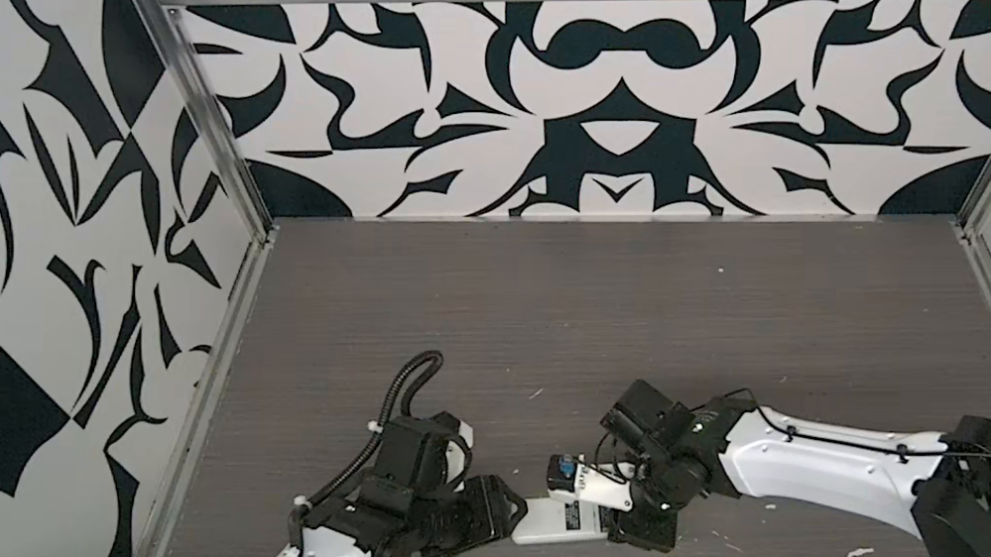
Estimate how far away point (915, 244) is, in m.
1.226
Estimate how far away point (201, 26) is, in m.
0.993
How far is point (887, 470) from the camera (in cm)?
52.5
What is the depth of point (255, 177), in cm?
120.3
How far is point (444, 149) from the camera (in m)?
1.169
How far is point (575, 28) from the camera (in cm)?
102.2
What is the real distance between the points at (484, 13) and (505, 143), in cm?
21.3
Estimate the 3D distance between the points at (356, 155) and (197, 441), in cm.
47.6
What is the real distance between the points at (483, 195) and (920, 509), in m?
0.903
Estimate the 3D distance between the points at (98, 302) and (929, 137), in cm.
116.2
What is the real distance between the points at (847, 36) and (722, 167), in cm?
26.7
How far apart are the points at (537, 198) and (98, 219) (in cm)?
61.7
